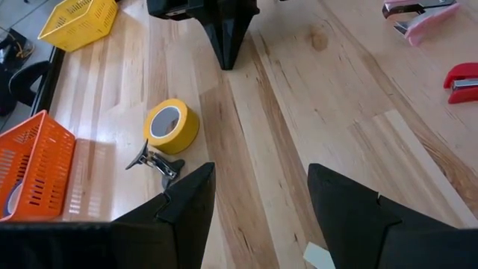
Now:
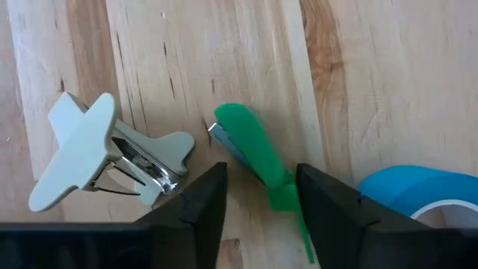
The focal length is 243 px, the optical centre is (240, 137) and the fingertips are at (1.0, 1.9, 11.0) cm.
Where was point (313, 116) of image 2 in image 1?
out of view
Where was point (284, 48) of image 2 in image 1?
[436, 192]
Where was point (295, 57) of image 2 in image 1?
[448, 198]
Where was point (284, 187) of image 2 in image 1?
out of view
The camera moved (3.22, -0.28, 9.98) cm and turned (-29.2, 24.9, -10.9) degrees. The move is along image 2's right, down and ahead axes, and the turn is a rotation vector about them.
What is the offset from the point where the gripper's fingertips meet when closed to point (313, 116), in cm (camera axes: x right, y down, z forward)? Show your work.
Same point in image 1: out of view, so can't triangulate
Depth ≈ 10.7 cm
Right of the camera = (x − centre x) × depth ÷ focal length = (313 − 240) × 10.7 ÷ 243 = 3.2 cm
Down from the camera = (y − centre y) × depth ÷ focal length = (116 − 137) × 10.7 ÷ 243 = -0.9 cm
From the fingertips = (right, down, depth) − fingertips = (3.2, -0.9, 10.7) − (1.0, 1.9, 11.0) = (2.2, -2.8, -0.3) cm
Between the fingers? no
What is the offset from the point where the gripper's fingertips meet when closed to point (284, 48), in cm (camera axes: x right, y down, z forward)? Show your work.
Same point in image 1: (436, 192)
Lens distortion: small, but the parallax is too slight for a reliable depth
Depth ≈ 10.6 cm
Right of the camera = (x − centre x) × depth ÷ focal length = (284 − 240) × 10.6 ÷ 243 = 1.9 cm
Down from the camera = (y − centre y) × depth ÷ focal length = (48 − 137) × 10.6 ÷ 243 = -3.9 cm
From the fingertips = (right, down, depth) − fingertips = (1.9, -3.9, 10.6) − (1.0, 1.9, 11.0) = (0.9, -5.8, -0.4) cm
Between the fingers? no
